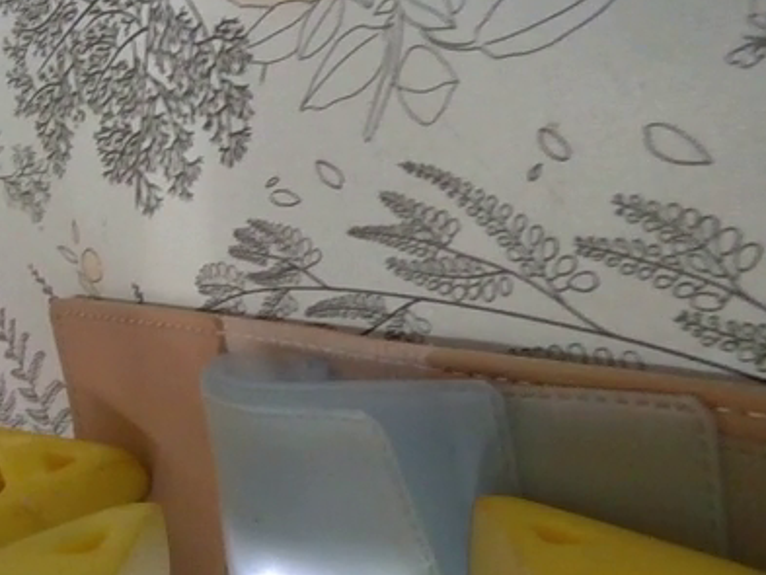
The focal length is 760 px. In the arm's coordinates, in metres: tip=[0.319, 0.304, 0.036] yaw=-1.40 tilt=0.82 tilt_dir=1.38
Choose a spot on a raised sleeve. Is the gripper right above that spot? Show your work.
Raised sleeve: at (344, 542)
Where the gripper would land: (402, 488)
Offset right in the picture ~ -0.011 m
Offset up in the picture ~ -0.013 m
Picture right, in the arm's axes = (cos(yaw), sin(yaw)) = (cos(-1.40), sin(-1.40)) = (0.170, -0.985)
Picture up, in the arm's axes = (-sin(yaw), cos(yaw)) = (0.985, 0.170)
Move = offset right * picture right + offset up * picture up = -0.011 * (0.170, -0.985) + (-0.013) * (0.985, 0.170) = (-0.015, 0.009) m
Goal = tip + move = (0.319, 0.304) + (-0.015, 0.009) = (0.304, 0.313) m
Length of the move = sqrt((-0.015)**2 + 0.009**2) = 0.017 m
Lined up (within 0.02 m)? 0.017 < 0.02, so yes
